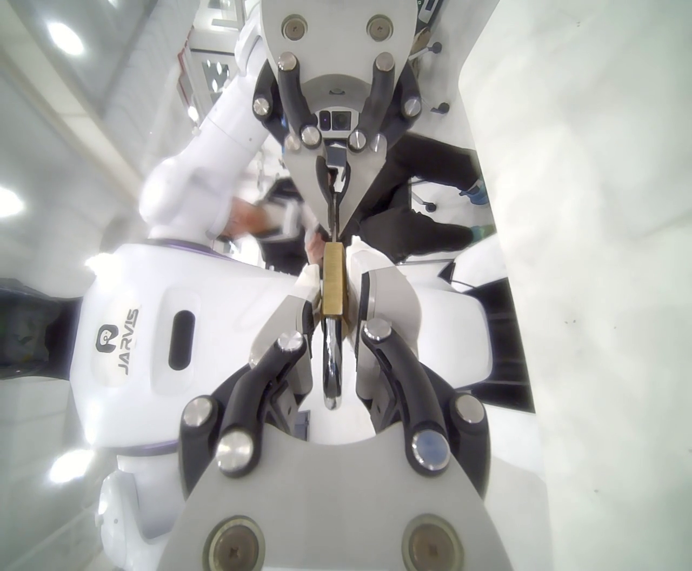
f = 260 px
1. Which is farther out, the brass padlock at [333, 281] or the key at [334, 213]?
key
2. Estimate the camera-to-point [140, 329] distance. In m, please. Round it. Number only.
0.28
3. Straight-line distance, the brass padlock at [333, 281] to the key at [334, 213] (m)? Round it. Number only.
0.04
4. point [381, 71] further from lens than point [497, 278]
no
